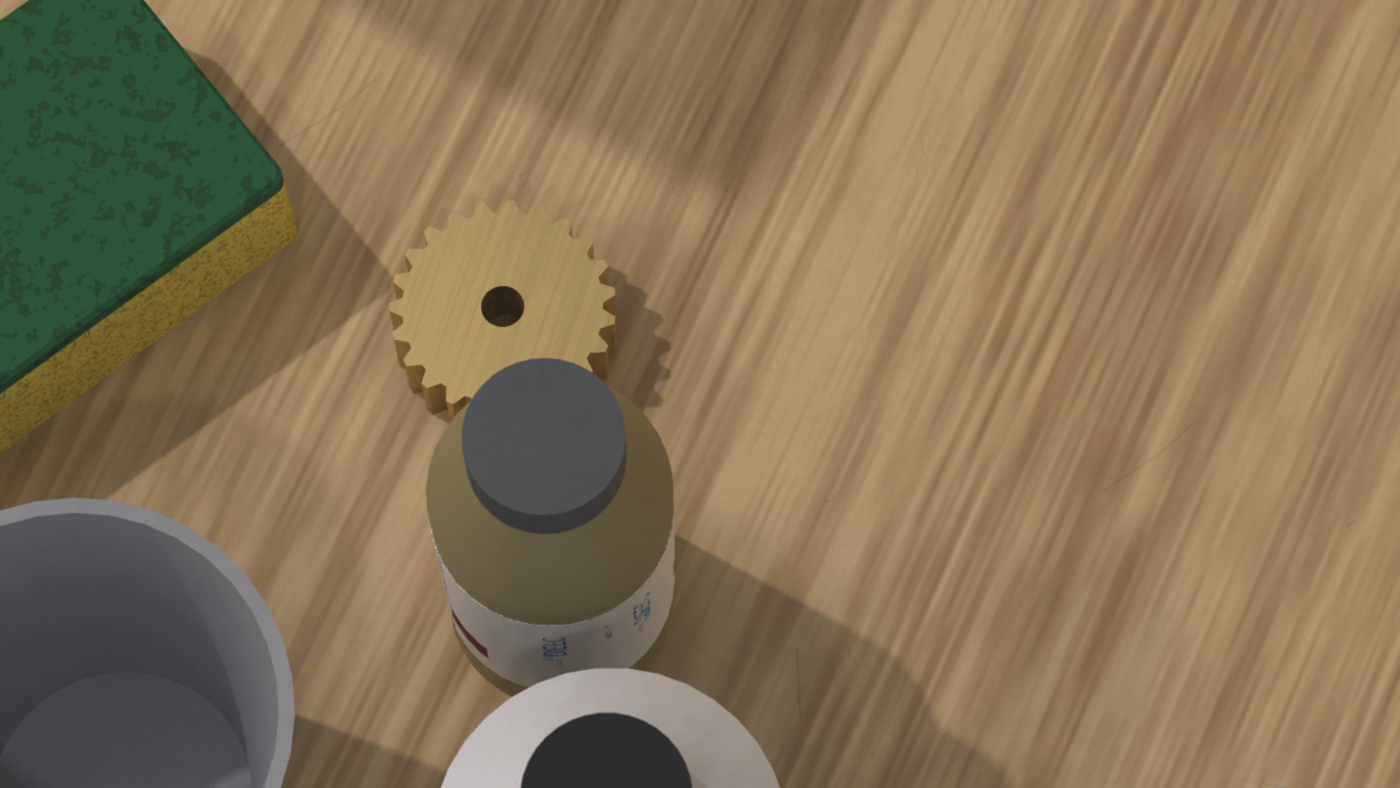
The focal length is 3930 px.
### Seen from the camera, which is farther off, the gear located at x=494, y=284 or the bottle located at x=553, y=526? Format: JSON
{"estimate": "gear"}

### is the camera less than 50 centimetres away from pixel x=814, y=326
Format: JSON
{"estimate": false}

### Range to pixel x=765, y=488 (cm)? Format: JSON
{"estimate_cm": 83.7}

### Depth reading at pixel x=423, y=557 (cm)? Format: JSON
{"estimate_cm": 83.2}

